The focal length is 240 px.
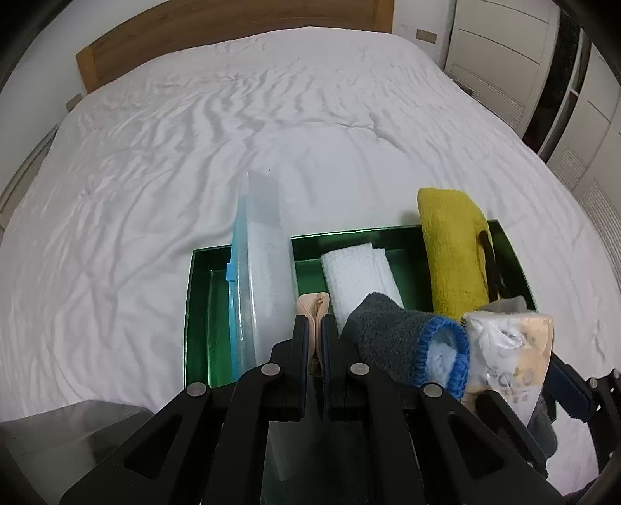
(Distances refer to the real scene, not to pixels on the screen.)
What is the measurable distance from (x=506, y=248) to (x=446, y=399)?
7.49 inches

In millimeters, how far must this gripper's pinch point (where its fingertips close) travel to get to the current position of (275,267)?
40

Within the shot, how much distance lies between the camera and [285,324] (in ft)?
0.436

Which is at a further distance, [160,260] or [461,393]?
[160,260]

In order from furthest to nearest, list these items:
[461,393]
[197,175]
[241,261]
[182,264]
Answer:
1. [197,175]
2. [182,264]
3. [241,261]
4. [461,393]

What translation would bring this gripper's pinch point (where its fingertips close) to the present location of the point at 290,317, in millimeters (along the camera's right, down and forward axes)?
(-12, -2, 6)

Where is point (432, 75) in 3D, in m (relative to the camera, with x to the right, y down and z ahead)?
(0.370, -0.562, 0.487)

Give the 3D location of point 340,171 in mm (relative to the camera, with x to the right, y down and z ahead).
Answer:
(32, -94, 238)

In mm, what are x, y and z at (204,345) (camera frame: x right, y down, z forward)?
(-76, 61, 151)

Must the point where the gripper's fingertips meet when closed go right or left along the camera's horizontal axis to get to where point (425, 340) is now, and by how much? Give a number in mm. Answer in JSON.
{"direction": "right", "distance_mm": 40}

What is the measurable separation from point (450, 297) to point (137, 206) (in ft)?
1.032

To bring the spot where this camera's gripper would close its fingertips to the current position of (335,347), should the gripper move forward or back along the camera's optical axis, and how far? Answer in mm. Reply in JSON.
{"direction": "back", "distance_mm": 40}

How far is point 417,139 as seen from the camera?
0.283 meters

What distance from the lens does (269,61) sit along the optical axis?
511 millimetres

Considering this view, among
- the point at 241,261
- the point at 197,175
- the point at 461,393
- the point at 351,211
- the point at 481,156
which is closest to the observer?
the point at 461,393

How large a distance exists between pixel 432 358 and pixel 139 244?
0.811 feet

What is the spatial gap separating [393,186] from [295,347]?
0.200 m

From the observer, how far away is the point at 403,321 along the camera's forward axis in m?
0.089

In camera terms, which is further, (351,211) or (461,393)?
(351,211)

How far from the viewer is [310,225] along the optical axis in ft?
0.659

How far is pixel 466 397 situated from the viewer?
7.6 centimetres

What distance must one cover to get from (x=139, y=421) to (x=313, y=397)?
0.455 ft

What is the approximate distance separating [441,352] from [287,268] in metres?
0.103

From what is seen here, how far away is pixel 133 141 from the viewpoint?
31.1 centimetres

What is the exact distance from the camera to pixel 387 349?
3.41 inches

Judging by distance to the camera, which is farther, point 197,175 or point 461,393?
point 197,175

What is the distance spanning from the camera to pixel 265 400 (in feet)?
0.210
